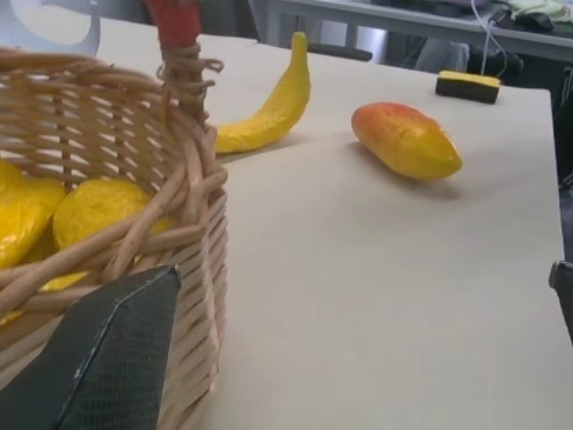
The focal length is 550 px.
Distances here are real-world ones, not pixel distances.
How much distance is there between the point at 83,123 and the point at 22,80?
33 millimetres

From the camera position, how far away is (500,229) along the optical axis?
1.214ft

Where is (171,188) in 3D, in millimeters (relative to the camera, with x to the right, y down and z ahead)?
(-31, -7, 148)

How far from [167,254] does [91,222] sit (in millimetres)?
88

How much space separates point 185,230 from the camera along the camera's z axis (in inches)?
5.59

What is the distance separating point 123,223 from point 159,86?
0.391 ft

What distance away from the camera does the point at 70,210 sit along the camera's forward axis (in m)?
0.22

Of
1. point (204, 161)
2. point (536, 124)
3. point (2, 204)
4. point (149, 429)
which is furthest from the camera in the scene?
point (536, 124)

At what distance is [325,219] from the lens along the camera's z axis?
1.194ft

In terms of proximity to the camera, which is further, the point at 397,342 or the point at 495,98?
the point at 495,98

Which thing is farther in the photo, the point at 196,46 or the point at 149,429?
the point at 196,46

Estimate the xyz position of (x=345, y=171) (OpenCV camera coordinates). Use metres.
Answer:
(0.046, -0.034, 0.432)

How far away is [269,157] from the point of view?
0.45 m

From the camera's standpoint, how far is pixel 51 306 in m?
0.11

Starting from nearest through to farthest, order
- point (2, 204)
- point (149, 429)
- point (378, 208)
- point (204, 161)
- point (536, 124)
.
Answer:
point (149, 429) → point (204, 161) → point (2, 204) → point (378, 208) → point (536, 124)

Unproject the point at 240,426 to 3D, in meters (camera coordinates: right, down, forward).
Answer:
(-0.018, 0.083, 0.209)

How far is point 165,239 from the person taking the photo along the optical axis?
0.14 meters

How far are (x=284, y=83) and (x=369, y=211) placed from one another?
135 millimetres

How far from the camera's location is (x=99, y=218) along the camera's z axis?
215mm

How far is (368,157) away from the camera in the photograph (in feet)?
1.51

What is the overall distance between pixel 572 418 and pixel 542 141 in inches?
14.20

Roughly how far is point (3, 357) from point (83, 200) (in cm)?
12.0
